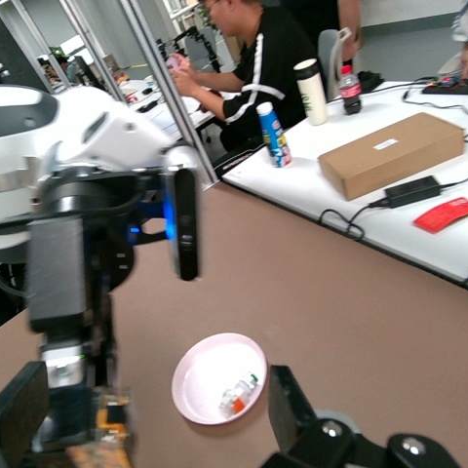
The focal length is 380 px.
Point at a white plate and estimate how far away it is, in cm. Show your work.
Pixel: (217, 361)
Opposite edges: (183, 415), (255, 343)
Size in the image = sqrt((255 - 183)^2 + (415 - 343)^2) = 102 px
True size ≈ 18.7 cm
Distance from the camera = focal length * true size / size in the image = 380 * 18.7 / 102 = 69.7 cm
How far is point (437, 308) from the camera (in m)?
0.64
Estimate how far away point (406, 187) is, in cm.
86.9
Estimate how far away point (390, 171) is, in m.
0.92
